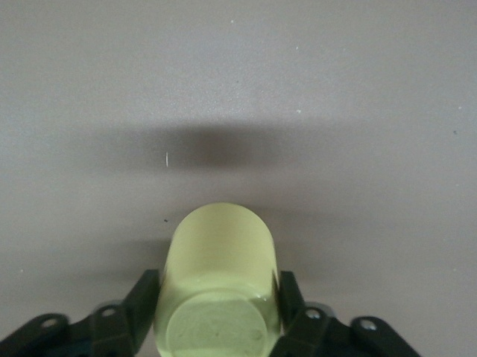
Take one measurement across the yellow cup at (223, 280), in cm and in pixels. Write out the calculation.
Actual size ≈ 5.4 cm
Endpoints: (163, 280), (276, 280)
Size in the image = 276 - 163 = 113 px
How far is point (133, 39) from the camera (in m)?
0.179
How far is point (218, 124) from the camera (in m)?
0.190
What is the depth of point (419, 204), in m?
0.204
